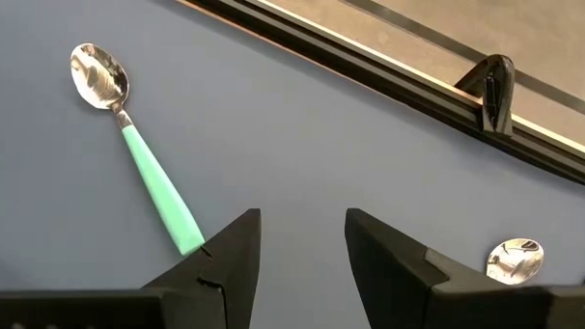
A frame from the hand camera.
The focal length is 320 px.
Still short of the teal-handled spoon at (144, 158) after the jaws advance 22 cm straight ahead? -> no
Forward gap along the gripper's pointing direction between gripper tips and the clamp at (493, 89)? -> Roughly 17 cm ahead of the tips.
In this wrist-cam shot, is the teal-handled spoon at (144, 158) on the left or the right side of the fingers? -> I'm going with left.
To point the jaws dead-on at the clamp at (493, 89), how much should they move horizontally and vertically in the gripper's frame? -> You'd move 16 cm right and 3 cm up.
